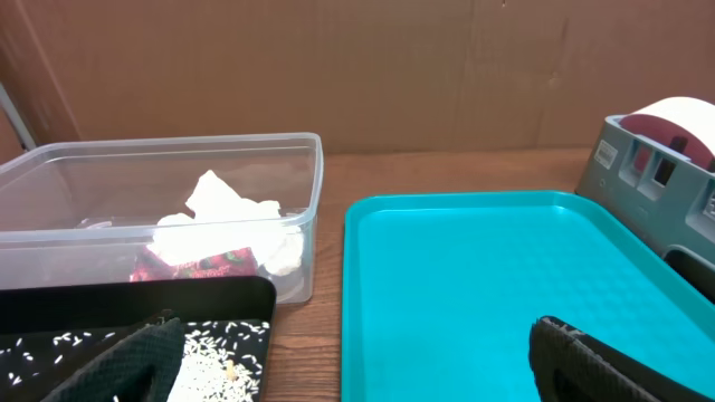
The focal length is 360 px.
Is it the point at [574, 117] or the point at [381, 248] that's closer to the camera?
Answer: The point at [381, 248] is nearer.
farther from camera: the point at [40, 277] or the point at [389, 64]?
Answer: That's the point at [389, 64].
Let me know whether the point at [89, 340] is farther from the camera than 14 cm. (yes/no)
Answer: yes
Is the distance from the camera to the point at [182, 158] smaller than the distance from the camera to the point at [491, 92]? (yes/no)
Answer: yes
